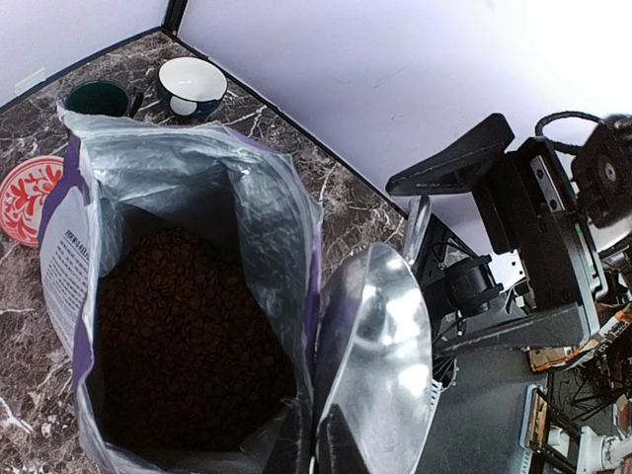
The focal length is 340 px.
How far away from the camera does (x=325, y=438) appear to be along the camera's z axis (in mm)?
72

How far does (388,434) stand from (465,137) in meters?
0.15

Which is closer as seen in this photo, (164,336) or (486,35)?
(164,336)

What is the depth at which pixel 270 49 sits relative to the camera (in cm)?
59.8

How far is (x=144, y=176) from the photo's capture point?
0.466 feet

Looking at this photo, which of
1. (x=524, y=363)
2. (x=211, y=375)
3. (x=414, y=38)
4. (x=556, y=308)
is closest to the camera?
(x=556, y=308)

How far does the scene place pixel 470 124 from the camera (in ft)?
1.76

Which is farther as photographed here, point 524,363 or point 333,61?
point 524,363

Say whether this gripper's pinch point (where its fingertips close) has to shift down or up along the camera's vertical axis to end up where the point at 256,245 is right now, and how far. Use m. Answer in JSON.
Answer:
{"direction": "up", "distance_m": 0.051}

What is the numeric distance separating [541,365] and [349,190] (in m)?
0.61

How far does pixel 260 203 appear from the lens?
0.15 m

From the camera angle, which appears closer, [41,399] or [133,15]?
[41,399]

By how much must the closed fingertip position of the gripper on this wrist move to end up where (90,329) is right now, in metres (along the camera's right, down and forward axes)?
(-0.057, -0.031, -0.022)

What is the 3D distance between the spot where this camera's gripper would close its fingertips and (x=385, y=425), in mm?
31

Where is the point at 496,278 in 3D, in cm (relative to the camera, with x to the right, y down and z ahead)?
(27.6, 6.0, 44.3)

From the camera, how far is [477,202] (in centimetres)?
21.2

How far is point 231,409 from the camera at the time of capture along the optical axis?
0.753 ft

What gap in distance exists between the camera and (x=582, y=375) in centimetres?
226.2

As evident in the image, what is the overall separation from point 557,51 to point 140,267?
0.62 meters

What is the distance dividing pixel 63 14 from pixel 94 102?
195 millimetres

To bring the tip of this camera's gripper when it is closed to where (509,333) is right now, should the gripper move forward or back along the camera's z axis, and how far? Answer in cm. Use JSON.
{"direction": "forward", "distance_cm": 4.8}

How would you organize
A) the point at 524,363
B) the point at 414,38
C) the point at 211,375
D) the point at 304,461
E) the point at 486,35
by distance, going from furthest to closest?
the point at 524,363 > the point at 414,38 > the point at 486,35 > the point at 211,375 > the point at 304,461

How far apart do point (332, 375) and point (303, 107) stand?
0.65m

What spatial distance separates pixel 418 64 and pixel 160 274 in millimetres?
514

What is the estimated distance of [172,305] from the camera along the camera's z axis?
0.24m

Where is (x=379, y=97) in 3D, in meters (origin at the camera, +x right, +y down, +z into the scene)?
(0.132, -0.260, 0.580)

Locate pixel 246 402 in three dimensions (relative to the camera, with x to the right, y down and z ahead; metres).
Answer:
(-0.047, 0.124, 0.234)
